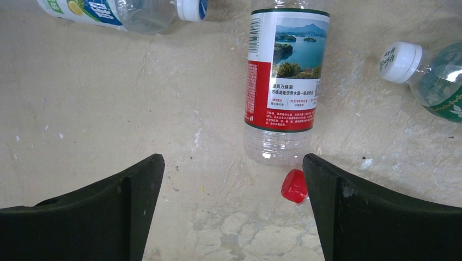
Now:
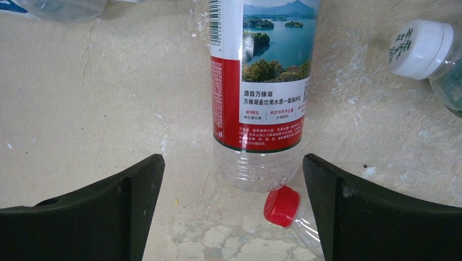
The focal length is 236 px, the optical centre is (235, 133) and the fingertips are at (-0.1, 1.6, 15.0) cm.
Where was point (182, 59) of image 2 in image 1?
[221, 66]
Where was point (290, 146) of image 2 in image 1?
[304, 129]
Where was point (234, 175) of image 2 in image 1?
[260, 150]
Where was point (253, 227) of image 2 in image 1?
[268, 213]
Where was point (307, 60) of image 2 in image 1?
[318, 65]
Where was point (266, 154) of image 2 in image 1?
[285, 133]
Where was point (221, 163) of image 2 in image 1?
[249, 143]
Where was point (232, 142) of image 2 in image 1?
[261, 123]
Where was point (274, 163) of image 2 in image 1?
[291, 141]
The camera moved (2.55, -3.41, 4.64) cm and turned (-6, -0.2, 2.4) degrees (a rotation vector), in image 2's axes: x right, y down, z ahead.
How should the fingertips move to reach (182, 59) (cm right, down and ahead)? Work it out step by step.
In image 1: (221, 66)
Lens distortion: small
Corrected for the turn = (221, 66) rotated by (6, 0.2, -2.4) degrees = (218, 39)
Shift in x = 218 - 182 = 36 px
Pixels from centre = 218 - 235 = -17 px
Depth = (focal length · move right - pixels from centre · move ahead) / shift = (236 · 2.55 - (-17) · 4.64) / 36 = (601.8 - (-78.88)) / 36 = 680.68 / 36 = 18.9 cm
Right of the camera = (x - centre x) · depth / focal length = (182 - 235) · 18.9 / 236 = -4.2 cm
Down from the camera = (y - centre y) · depth / focal length = (59 - 133) · 18.9 / 236 = -5.9 cm
Offset = (right, down, depth) - fingertips = (-4.2, -5.9, 18.9) - (-0.1, 1.6, 15.0) = (-4.1, -7.5, 3.9) cm
Is that point where the fingertips would close? no
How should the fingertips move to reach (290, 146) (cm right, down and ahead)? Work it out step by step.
In image 1: (304, 129)
Lens distortion: small
Corrected for the turn = (304, 129) rotated by (6, 0.2, -2.4) degrees = (305, 101)
Shift in y = 101 - 146 = -45 px
Pixels from centre = 101 - 133 = -32 px
Depth = (focal length · move down - pixels from centre · move ahead) / shift = (236 · (-3.41) - (-32) · 4.64) / (-45) = (-804.76 - (-148.48)) / (-45) = -656.28 / (-45) = 14.6 cm
Right of the camera = (x - centre x) · depth / focal length = (290 - 235) · 14.6 / 236 = 3.4 cm
Down from the camera = (y - centre y) · depth / focal length = (146 - 133) · 14.6 / 236 = 0.8 cm
Offset = (right, down, depth) - fingertips = (3.4, 0.8, 14.6) - (-0.1, 1.6, 15.0) = (3.5, -0.8, -0.4) cm
Is that point where the fingertips would close? maybe
